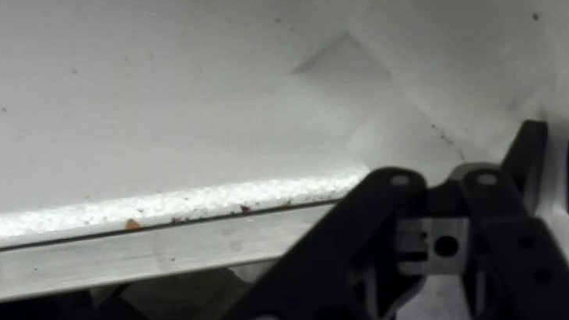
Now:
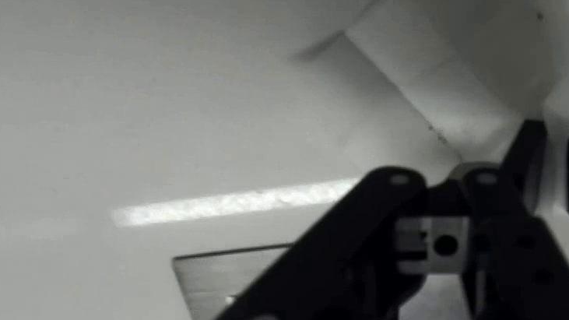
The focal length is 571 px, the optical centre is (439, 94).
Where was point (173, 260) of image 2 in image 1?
out of view
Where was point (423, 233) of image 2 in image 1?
moved
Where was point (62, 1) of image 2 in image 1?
out of view
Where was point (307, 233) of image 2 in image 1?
on the gripper
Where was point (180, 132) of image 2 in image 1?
out of view
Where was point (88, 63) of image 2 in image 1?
out of view
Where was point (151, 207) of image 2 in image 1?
out of view
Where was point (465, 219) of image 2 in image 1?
on the gripper
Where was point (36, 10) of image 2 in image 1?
out of view
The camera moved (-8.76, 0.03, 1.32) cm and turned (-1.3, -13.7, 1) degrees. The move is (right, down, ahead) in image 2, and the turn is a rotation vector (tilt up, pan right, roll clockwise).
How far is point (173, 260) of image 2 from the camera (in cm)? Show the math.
In image 1: out of view, so can't triangulate
Depth ≈ 19.8 cm
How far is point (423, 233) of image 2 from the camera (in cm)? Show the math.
In image 1: it moved, so can't triangulate
Depth ≈ 12.0 cm
